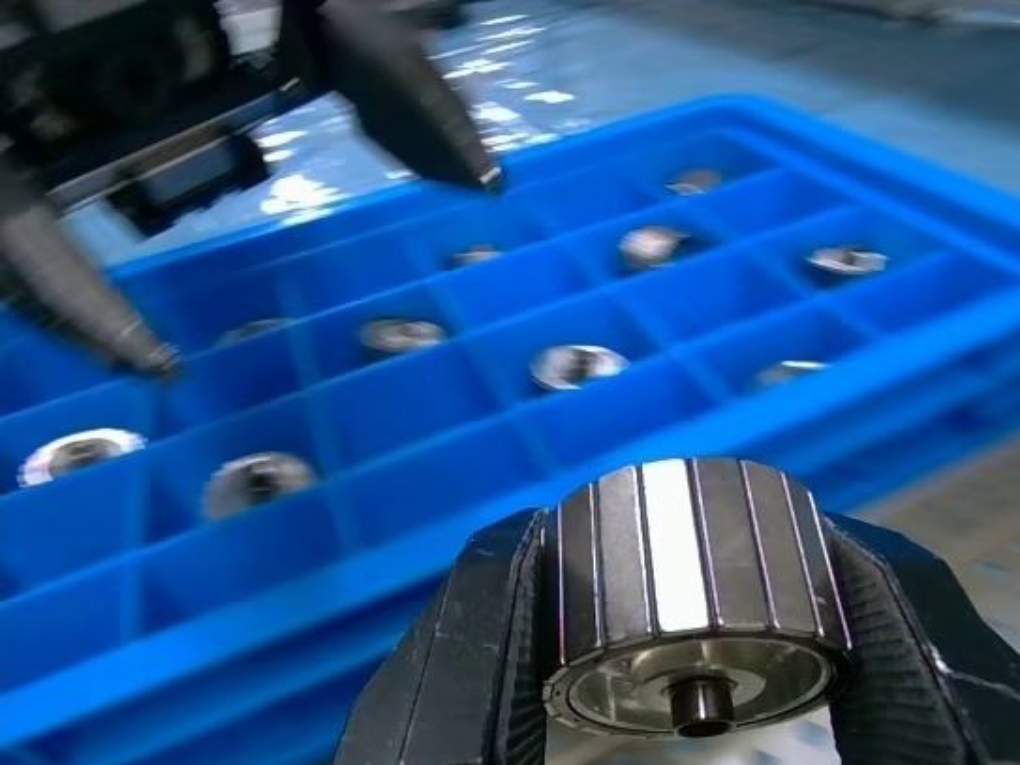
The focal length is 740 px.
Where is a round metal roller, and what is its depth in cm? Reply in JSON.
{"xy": [690, 577], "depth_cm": 7.6}
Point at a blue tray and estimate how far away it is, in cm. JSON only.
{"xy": [185, 656], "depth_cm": 14.4}
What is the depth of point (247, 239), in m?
0.30
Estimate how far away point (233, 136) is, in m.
0.17
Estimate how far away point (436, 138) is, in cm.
14.7
